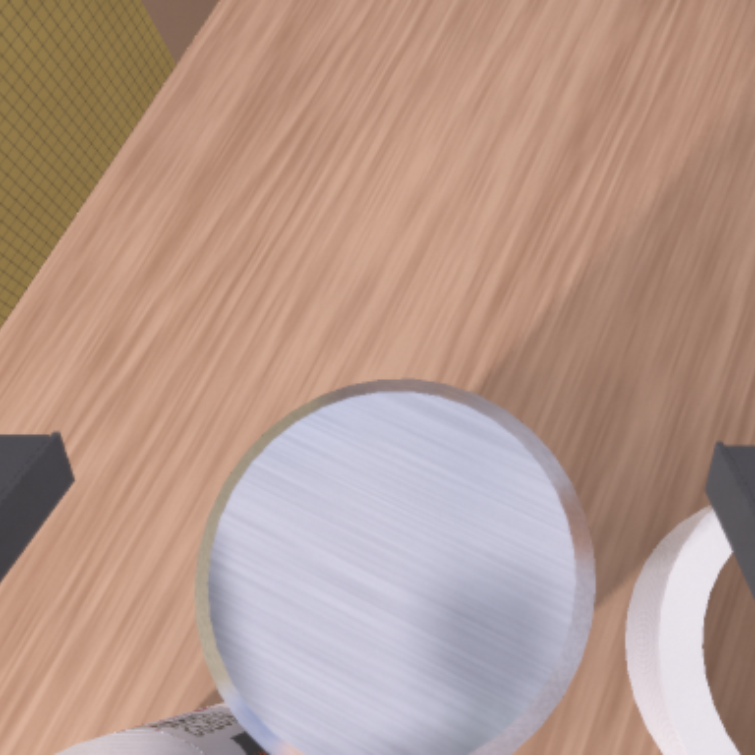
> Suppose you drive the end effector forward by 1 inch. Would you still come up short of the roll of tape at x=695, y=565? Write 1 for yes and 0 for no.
1
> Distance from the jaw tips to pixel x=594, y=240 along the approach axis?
17.1 centimetres.
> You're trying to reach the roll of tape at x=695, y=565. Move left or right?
Right, no doubt.
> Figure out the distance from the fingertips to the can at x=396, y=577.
I estimate 2.9 centimetres.
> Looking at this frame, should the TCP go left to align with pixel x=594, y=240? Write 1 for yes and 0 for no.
0
